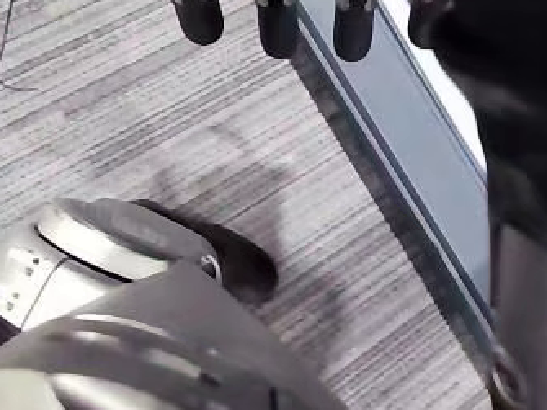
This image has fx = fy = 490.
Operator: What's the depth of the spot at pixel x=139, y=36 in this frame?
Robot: The range from the camera to the spot at pixel x=139, y=36 is 56.8 cm.
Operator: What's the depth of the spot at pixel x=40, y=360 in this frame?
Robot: The range from the camera to the spot at pixel x=40, y=360 is 14.4 cm.
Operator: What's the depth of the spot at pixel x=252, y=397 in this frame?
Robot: The range from the camera to the spot at pixel x=252, y=397 is 14.5 cm.
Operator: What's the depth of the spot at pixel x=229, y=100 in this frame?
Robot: The range from the camera to the spot at pixel x=229, y=100 is 57.1 cm.
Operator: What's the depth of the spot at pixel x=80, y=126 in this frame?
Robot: The range from the camera to the spot at pixel x=80, y=126 is 56.0 cm.
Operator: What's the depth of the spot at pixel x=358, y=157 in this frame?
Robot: The range from the camera to the spot at pixel x=358, y=157 is 57.7 cm.
